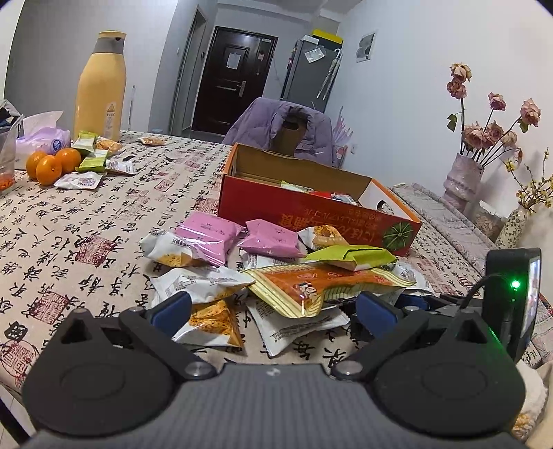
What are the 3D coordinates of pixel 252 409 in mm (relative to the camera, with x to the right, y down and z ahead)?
(-5, 37, 45)

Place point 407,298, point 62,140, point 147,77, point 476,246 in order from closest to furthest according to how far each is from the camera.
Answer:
point 407,298, point 62,140, point 476,246, point 147,77

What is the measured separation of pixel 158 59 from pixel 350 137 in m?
2.128

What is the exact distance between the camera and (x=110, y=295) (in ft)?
0.639

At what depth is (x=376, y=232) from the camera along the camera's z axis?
1.265ft

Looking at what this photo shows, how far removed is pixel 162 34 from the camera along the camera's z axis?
1.938 m

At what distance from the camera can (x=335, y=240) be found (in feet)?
1.079

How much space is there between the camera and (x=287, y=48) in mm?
3901

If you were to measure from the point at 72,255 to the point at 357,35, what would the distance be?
10.344 feet

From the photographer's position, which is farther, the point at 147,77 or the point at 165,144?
the point at 147,77

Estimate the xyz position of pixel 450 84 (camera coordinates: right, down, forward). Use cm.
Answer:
(58.1, -48.3, 60.2)

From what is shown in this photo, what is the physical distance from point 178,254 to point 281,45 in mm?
4988

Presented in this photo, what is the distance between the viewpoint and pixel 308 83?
2806 millimetres

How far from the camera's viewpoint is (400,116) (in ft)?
4.601

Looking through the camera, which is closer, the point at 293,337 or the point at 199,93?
the point at 293,337

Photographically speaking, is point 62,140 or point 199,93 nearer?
point 62,140

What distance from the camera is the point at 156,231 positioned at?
0.990 feet

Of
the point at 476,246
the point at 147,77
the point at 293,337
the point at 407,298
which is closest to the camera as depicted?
the point at 293,337

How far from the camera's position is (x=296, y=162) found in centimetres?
54.9

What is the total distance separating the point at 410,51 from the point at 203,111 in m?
3.936

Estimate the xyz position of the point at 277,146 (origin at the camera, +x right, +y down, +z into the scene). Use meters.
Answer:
(0.016, -0.450, 1.343)

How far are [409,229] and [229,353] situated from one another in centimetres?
34.2

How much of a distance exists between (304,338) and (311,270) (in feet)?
0.210
